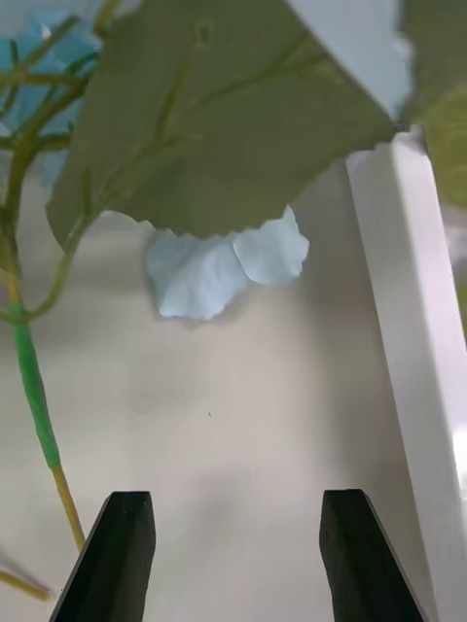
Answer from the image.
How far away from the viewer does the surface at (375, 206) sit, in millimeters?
around 119 mm
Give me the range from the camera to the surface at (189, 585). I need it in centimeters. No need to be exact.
around 15 cm
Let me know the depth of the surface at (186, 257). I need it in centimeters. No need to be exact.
around 13 cm
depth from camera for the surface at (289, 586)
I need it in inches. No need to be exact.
around 6 in
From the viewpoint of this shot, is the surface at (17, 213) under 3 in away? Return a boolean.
false
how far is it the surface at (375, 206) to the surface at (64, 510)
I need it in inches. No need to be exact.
around 6 in
